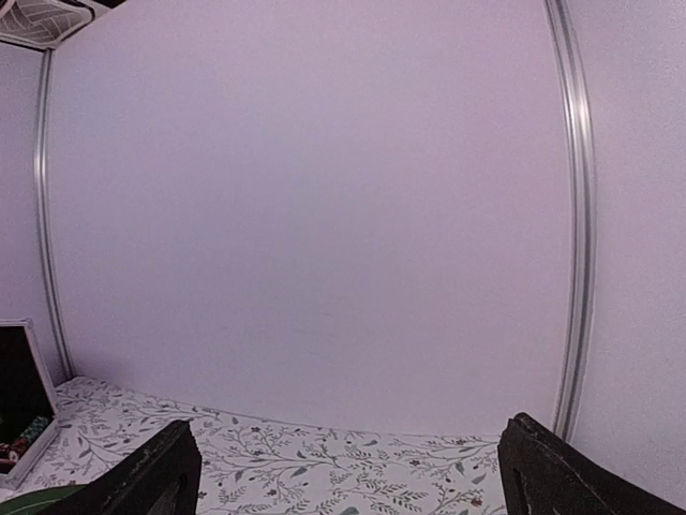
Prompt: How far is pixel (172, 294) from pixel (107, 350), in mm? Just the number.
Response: 303

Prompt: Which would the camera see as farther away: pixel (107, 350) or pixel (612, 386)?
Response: pixel (107, 350)

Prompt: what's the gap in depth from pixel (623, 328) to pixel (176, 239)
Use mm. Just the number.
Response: 298

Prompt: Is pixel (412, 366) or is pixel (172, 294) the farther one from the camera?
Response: pixel (172, 294)

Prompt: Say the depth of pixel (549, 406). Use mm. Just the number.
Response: 509

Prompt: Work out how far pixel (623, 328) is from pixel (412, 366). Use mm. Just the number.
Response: 326

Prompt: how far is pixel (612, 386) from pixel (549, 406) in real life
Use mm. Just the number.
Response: 167

